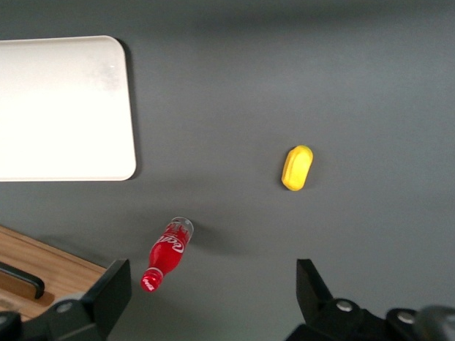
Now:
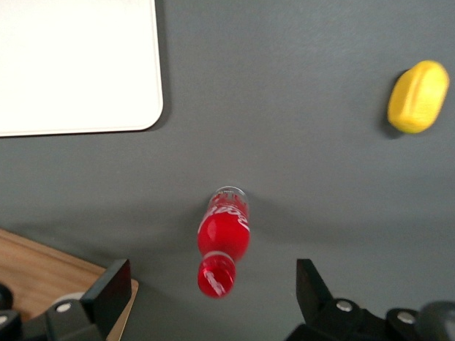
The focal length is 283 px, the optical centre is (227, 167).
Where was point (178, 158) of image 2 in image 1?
[147, 198]
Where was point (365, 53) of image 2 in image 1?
[267, 136]
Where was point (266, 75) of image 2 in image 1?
[202, 148]
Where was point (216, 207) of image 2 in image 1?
[163, 236]
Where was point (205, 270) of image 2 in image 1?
[144, 278]
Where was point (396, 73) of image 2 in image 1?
[287, 149]
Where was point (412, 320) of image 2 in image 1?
on the gripper
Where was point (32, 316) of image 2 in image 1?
[55, 296]
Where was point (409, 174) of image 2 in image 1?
[299, 214]
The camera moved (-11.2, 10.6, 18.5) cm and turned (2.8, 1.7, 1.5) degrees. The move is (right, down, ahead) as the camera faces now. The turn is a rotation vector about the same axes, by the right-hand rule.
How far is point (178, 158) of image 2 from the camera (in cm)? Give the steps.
Same point in image 1: (147, 198)
Lens distortion: small
With the camera's turn undone = (147, 198) rotated by (-2.8, -1.7, -1.5) degrees = (138, 215)
Disparity in y = 215 - 158 = 57 px
Pixels from centre = 215 - 167 = 48 px
Depth = (focal length * move down - pixels from centre * move ahead) / disparity = (283 * 10.6 - 48 * 18.5) / 57 = (2999.8 - 888) / 57 = 2111.8 / 57 = 37.0 cm
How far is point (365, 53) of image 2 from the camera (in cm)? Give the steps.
Same point in image 1: (267, 136)
Lens distortion: small
With the camera's turn undone = (267, 136) rotated by (-2.8, -1.7, -1.5) degrees = (258, 149)
Disparity in x = 258 - 365 = -107 px
Pixels from centre = 258 - 227 = 31 px
Depth = (focal length * move right - pixels from centre * move ahead) / disparity = (283 * (-11.2) - 31 * 18.5) / (-107) = (-3169.6 - 573.5) / (-107) = -3743.1 / (-107) = 35.0 cm
